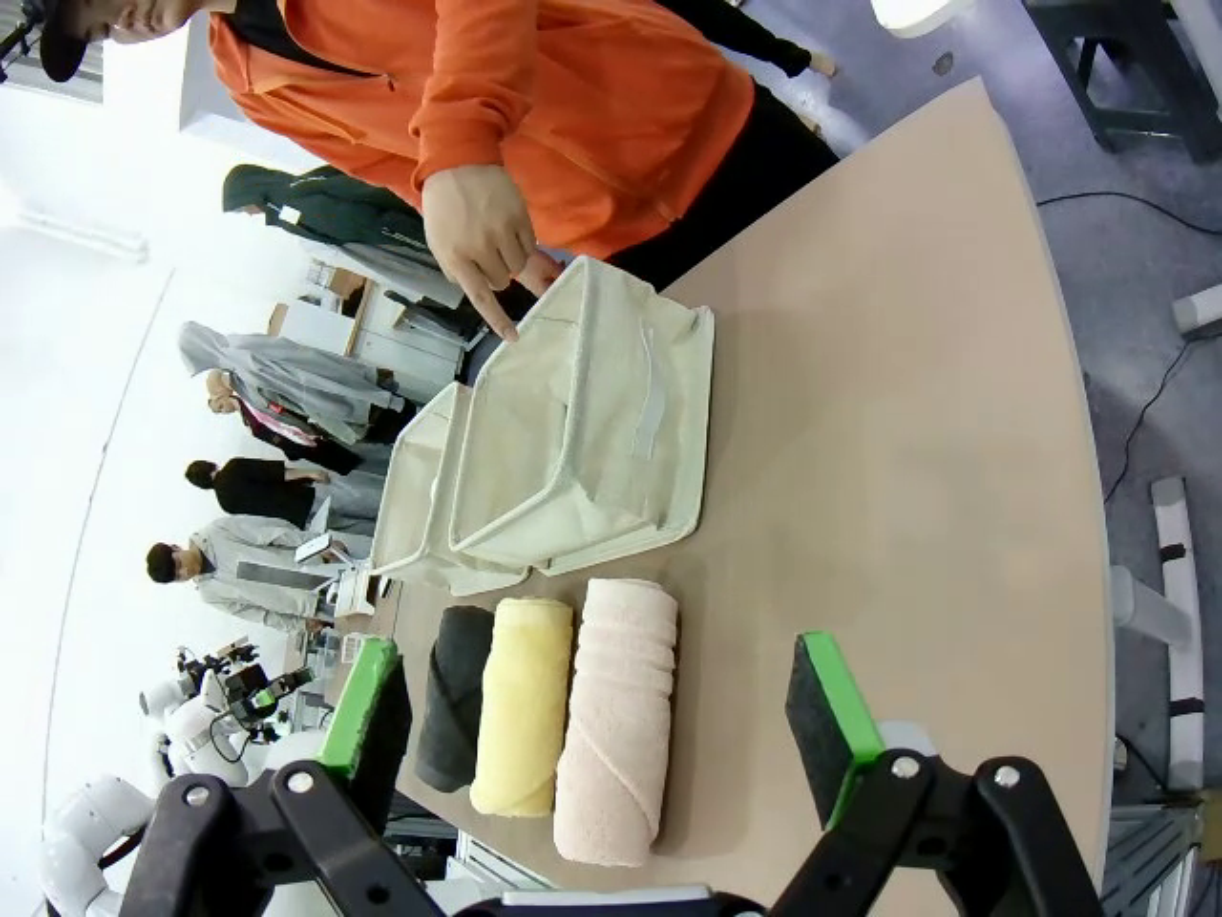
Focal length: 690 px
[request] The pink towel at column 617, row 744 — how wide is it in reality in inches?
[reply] 2.9
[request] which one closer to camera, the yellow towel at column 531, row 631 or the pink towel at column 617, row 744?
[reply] pink towel
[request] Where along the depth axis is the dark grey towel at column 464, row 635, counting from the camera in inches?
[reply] 31.1
